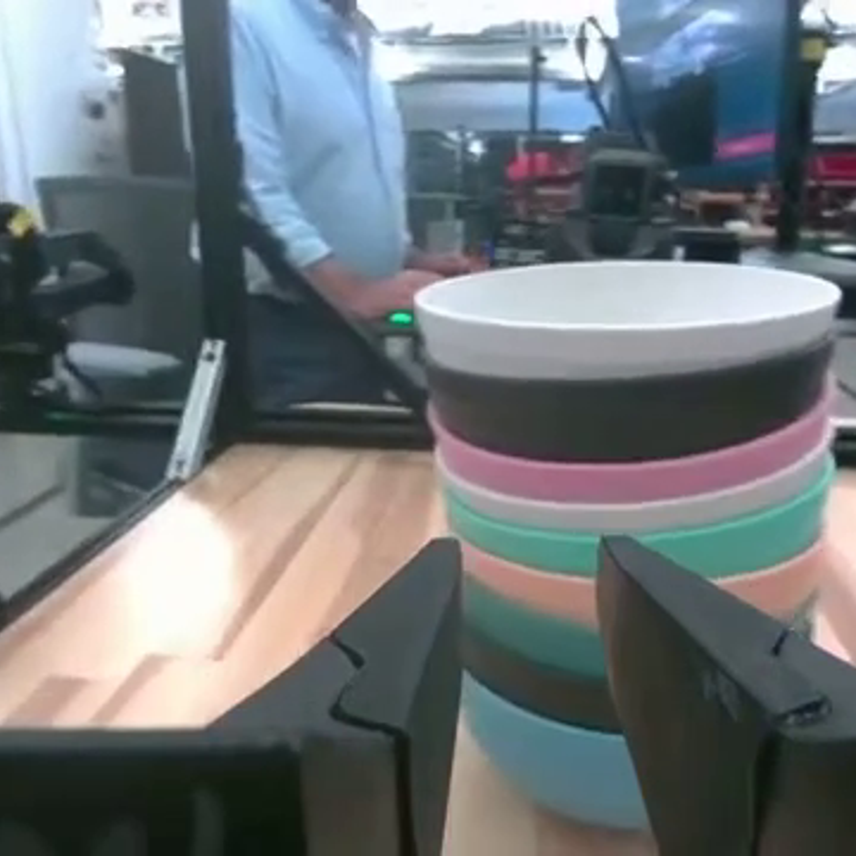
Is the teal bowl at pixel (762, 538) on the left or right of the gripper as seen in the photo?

Pretty sure it's right.

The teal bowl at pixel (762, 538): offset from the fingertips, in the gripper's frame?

In the gripper's frame, the offset from the fingertips to the teal bowl at pixel (762, 538) is 8.8 centimeters right, 6.2 centimeters down and 12.2 centimeters forward.

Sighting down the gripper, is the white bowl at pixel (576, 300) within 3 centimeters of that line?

No

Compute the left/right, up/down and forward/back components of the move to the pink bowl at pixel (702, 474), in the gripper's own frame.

Move 6.5 centimeters right, 3.8 centimeters down and 11.8 centimeters forward.

